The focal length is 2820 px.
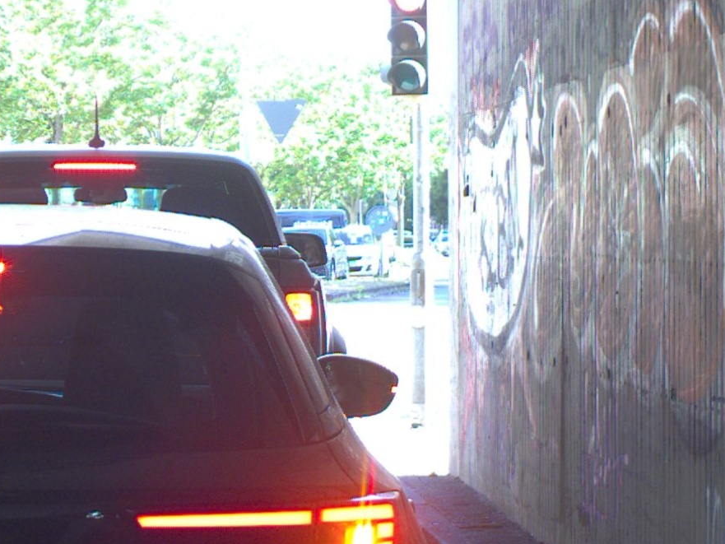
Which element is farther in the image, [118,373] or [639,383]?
[639,383]

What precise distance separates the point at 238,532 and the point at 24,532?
340 mm

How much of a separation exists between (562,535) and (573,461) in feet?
1.49

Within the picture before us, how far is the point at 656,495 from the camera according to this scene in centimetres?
1044

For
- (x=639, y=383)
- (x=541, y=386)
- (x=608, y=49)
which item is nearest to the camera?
(x=639, y=383)

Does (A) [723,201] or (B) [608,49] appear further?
(B) [608,49]

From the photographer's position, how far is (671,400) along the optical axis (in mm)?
10107

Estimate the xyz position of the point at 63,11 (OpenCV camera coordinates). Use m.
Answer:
(-7.07, -6.11, 66.45)

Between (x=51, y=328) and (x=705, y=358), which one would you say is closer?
(x=51, y=328)

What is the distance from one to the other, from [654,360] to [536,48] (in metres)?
3.53

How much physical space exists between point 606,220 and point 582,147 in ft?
2.35

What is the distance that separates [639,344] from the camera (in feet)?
35.4

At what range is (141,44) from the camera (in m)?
78.7

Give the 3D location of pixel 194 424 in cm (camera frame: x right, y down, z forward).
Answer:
(-28, 25, 463)

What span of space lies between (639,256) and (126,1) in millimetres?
69704

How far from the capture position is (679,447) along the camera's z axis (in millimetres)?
9961

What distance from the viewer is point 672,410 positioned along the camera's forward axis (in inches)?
398

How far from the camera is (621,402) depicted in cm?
1120

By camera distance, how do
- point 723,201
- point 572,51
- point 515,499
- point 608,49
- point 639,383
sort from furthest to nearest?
point 515,499
point 572,51
point 608,49
point 639,383
point 723,201

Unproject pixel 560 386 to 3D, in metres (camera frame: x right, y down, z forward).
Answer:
(0.89, 0.51, 12.75)

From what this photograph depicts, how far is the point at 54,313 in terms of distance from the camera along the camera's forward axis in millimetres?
4738

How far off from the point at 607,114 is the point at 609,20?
0.39 metres

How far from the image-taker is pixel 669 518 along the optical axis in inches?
397
